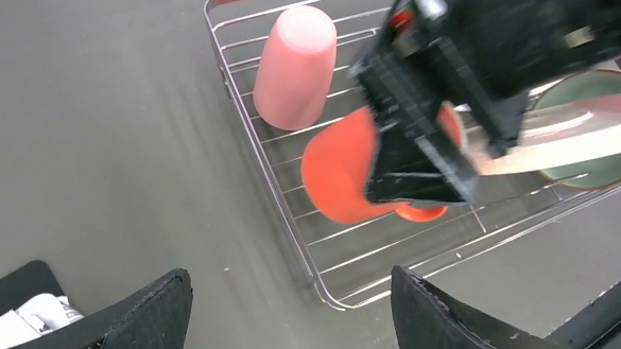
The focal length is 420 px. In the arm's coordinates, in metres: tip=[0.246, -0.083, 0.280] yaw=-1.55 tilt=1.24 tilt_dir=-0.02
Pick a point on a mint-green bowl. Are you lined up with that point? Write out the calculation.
Mint-green bowl: at (598, 83)
Going straight down, the gripper lands at: (260, 342)
Error right in the image ≈ 0.316 m
Error up in the image ≈ 0.234 m
Image right, in the arm's axes = (cos(yaw), sin(yaw)) = (cos(-1.55), sin(-1.55)) = (0.021, -1.000)
Image up, in the arm's axes = (-sin(yaw), cos(yaw)) = (1.000, 0.021)
Move = error right × image right + error up × image up = 0.316 × (0.021, -1.000) + 0.234 × (1.000, 0.021) = (0.241, -0.311) m
New position = tip + move = (0.246, -0.083) + (0.241, -0.311) = (0.487, -0.394) m
Distance to move = √(0.241² + (-0.311)²) = 0.393 m
Lined up (within 0.02 m)? 0.393 ≥ 0.02, so no
